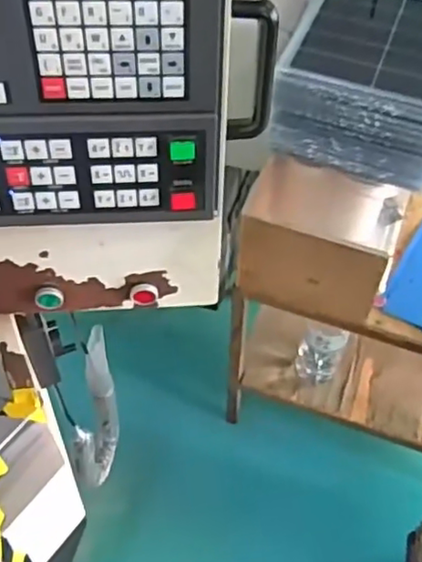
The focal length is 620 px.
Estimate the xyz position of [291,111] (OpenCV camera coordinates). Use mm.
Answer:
(130, -275, 1020)

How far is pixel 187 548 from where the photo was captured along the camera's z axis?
1451mm

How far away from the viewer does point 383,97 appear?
92.2 cm

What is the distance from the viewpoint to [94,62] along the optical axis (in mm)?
467

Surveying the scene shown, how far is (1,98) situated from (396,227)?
38.33 inches

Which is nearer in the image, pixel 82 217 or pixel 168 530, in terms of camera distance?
pixel 82 217

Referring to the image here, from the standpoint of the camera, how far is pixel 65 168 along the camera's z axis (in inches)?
20.68

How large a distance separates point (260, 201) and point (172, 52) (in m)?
0.732

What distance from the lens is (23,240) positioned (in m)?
0.601

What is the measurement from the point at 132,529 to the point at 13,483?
34.13 inches

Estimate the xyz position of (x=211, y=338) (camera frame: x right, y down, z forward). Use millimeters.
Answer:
(1, 145, 1557)

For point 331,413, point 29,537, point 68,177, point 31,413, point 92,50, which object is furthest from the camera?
point 331,413

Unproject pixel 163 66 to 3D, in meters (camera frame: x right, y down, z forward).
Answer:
(-0.036, -0.162, 0.473)

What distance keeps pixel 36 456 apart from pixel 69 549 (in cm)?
85.2

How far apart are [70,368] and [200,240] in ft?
1.960

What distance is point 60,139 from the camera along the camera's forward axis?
509 millimetres

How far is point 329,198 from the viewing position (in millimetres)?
1147

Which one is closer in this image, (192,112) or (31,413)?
(192,112)

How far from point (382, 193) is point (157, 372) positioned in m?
0.708

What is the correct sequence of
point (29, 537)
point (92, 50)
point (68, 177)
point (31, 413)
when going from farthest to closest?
point (29, 537), point (31, 413), point (68, 177), point (92, 50)

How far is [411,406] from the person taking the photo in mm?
1417

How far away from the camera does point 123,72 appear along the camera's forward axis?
0.474 metres

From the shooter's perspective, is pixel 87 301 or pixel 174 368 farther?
pixel 174 368
